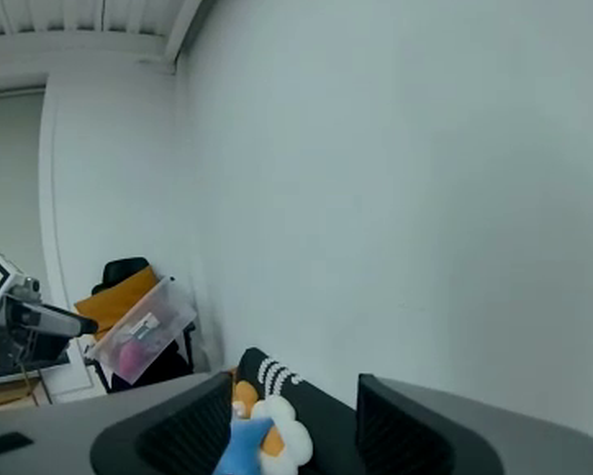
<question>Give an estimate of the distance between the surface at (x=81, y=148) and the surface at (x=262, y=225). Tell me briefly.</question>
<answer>Just about 1.61 metres.</answer>
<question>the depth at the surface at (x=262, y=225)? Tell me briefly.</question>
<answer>1.01 metres from the camera.</answer>
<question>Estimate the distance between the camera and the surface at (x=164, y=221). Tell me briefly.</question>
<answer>Close to 1.75 metres.</answer>
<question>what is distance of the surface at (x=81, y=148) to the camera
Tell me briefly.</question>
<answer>Approximately 1.43 metres.</answer>
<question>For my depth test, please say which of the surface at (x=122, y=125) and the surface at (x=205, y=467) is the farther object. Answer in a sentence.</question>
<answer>The surface at (x=122, y=125) lies farther out.</answer>
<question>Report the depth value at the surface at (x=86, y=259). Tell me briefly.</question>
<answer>Estimated at 1.43 metres.</answer>
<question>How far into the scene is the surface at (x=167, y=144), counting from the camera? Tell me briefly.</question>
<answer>Close to 1.79 metres.</answer>
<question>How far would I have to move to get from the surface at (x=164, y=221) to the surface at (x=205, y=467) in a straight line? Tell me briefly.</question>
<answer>Approximately 1.95 metres.</answer>
